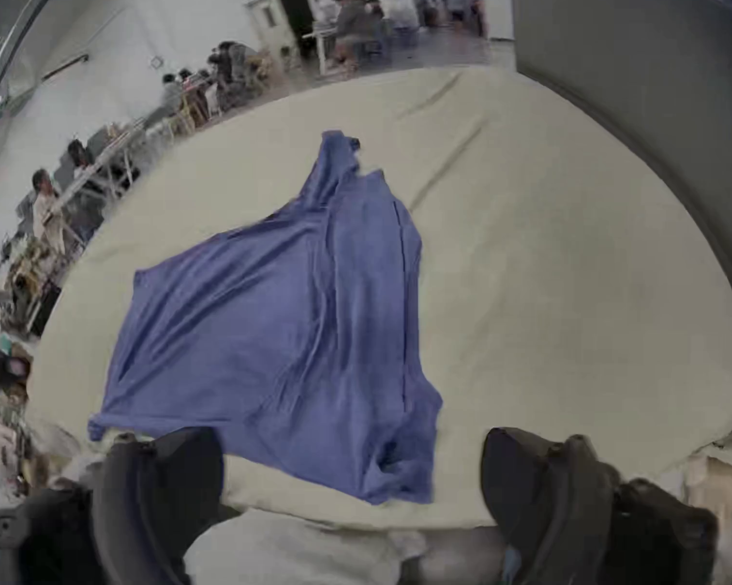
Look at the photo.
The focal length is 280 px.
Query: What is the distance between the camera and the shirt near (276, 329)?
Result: Around 32.7 cm.
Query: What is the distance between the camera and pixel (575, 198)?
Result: Around 35.8 cm.
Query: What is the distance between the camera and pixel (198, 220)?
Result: Around 54.6 cm.
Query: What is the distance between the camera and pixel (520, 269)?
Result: Around 31.3 cm.
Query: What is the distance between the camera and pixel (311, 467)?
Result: Around 23.2 cm.
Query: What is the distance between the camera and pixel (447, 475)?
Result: Around 21.0 cm.
